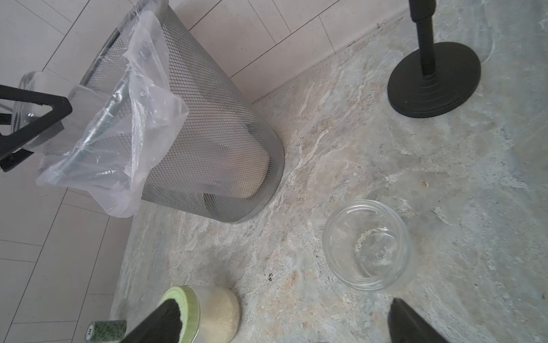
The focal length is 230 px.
**Question:** Please report the distance between the lens and pixel (490, 154). Use cm.
**Answer:** 26.6

**Question:** Taking depth into account, what's the distance between pixel (208, 42) and pixel (490, 154) in cm?
**Answer:** 50.7

**Question:** What is the depth value of pixel (132, 258) in cm?
**Answer:** 65.0

**Question:** How far is pixel (110, 65) away from pixel (186, 238) in cm?
**Answer:** 34.9

